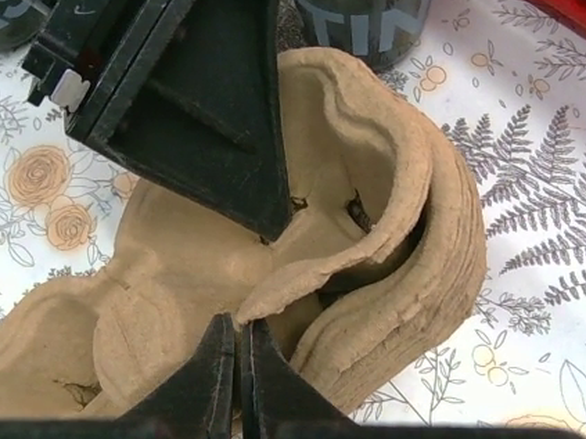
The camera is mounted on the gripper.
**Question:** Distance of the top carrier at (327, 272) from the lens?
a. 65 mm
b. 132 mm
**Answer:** b

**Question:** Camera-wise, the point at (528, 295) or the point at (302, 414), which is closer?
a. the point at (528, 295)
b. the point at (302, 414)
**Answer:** b

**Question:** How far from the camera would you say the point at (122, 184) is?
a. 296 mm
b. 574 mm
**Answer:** a

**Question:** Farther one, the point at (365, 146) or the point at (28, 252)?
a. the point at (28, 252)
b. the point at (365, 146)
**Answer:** a

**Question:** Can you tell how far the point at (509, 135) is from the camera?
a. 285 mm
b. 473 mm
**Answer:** a

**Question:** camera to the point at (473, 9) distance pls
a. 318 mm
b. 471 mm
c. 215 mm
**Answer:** a

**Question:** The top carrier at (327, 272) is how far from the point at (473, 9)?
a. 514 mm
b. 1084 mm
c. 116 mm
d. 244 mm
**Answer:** d

